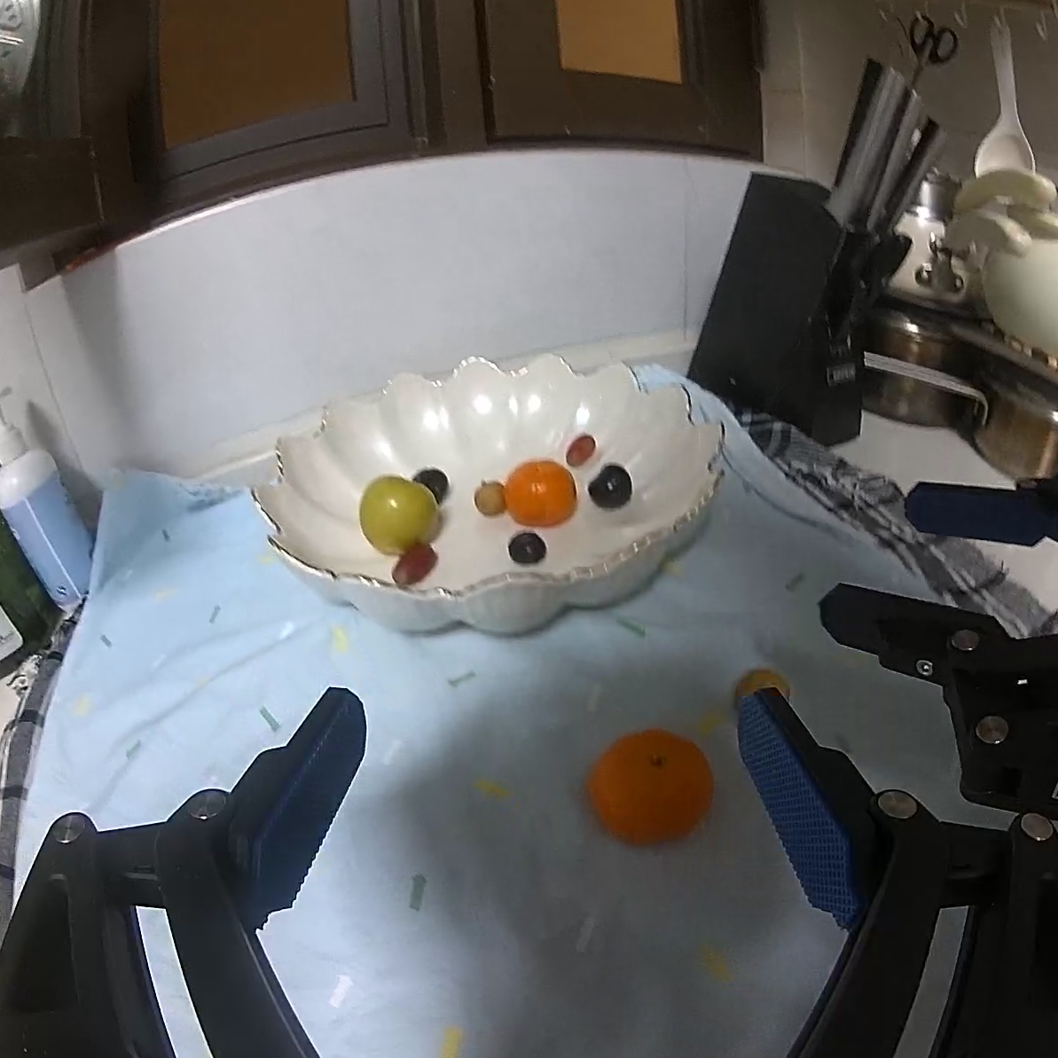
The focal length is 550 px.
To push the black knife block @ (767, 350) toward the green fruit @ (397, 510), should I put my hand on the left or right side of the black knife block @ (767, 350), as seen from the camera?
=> Right.
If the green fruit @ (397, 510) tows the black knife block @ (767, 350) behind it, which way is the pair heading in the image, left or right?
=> Left.
